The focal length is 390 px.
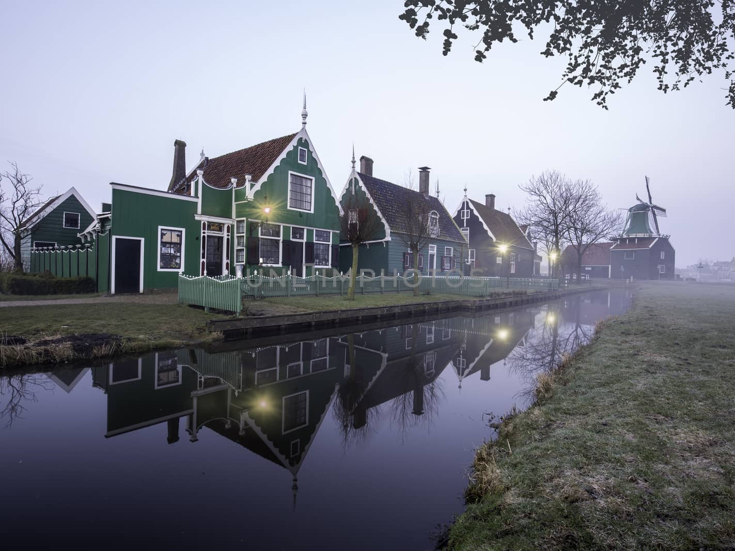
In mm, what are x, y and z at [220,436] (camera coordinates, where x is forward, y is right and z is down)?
(5296, -1988, 2182)

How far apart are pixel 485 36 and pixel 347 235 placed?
15039 millimetres

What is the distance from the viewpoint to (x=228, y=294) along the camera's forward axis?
12.7 meters

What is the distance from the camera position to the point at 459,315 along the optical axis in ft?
64.4

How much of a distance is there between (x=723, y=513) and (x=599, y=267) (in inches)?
3047

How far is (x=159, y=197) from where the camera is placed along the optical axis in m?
17.2

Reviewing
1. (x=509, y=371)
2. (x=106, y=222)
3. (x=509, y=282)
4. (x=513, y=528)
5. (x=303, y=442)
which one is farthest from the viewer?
(x=509, y=282)

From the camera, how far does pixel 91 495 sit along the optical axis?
151 inches

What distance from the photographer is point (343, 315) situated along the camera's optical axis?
14.8 m

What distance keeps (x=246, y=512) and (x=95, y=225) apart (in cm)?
1993

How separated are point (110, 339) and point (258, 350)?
3.40 m

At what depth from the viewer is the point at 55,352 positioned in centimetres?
831

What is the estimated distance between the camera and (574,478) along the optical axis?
11.9 ft

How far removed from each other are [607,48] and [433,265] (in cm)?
2331

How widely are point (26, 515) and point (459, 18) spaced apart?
7.44m

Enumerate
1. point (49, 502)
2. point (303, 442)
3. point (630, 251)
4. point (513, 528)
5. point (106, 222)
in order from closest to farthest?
1. point (513, 528)
2. point (49, 502)
3. point (303, 442)
4. point (106, 222)
5. point (630, 251)

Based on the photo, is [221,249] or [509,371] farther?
[221,249]

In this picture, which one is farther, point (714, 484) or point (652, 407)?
point (652, 407)

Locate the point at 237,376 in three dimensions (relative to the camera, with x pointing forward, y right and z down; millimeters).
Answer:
(7871, -2621, 2027)

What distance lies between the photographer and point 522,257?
43367 millimetres

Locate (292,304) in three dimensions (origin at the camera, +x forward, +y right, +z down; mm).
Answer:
(14963, -2885, 1126)

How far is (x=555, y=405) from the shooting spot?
576 centimetres
